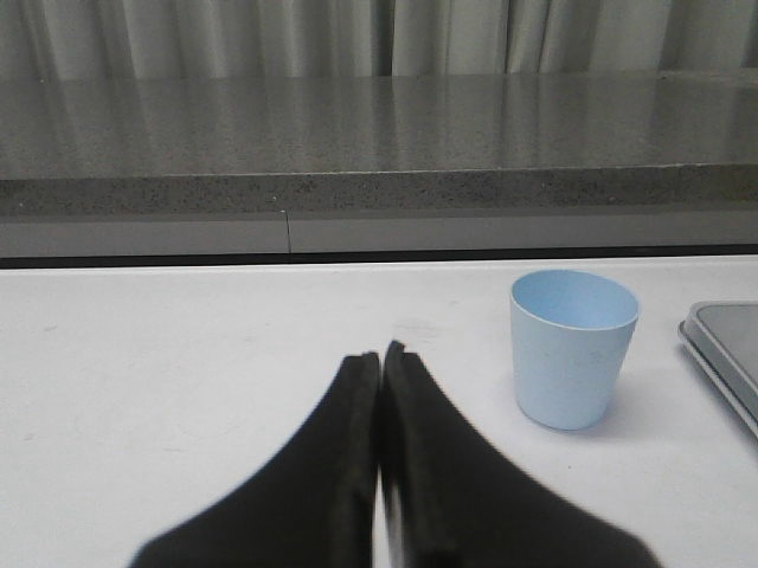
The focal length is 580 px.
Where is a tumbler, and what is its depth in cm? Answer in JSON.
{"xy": [571, 346], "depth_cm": 33.3}
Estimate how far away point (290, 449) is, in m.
0.082
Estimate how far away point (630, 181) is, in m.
0.549
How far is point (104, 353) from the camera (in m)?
0.457
